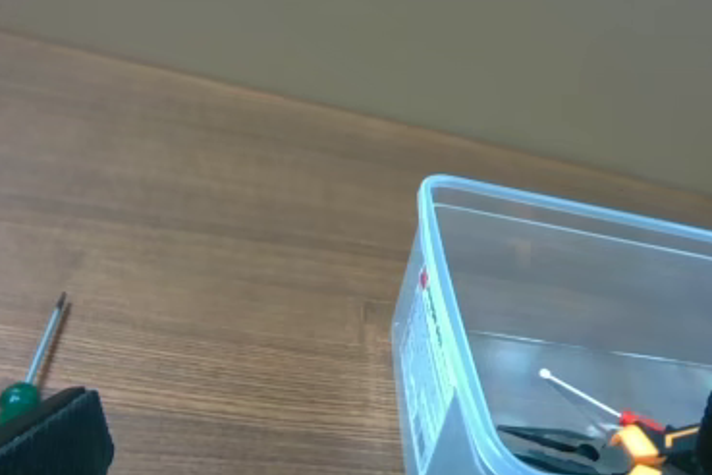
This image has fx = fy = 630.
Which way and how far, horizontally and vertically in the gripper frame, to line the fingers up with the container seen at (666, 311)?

Right by 16.4cm, then down by 16.8cm.

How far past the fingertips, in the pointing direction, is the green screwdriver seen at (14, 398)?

12.0cm.

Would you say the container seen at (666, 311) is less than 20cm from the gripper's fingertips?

No.

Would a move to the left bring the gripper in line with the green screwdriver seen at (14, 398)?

Yes.

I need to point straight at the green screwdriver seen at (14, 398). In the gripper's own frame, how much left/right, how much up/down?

Left by 16.0cm, then down by 11.3cm.

